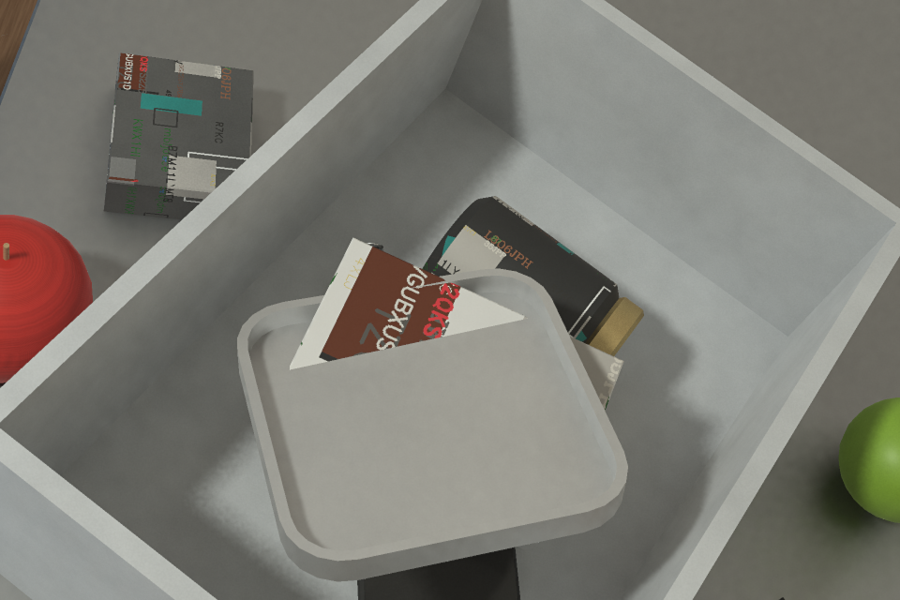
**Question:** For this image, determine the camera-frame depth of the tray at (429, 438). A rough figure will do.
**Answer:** 23 inches

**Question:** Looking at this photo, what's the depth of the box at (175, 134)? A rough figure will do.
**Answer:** 29 inches

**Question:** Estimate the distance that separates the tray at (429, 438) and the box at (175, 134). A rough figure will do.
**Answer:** 10 inches

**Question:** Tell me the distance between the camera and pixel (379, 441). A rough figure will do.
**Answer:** 23 inches

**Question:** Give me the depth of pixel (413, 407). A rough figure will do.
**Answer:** 23 inches

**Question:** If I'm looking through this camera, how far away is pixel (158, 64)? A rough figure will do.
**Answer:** 30 inches

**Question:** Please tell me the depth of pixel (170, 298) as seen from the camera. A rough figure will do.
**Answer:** 24 inches

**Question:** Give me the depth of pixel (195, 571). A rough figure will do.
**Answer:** 25 inches

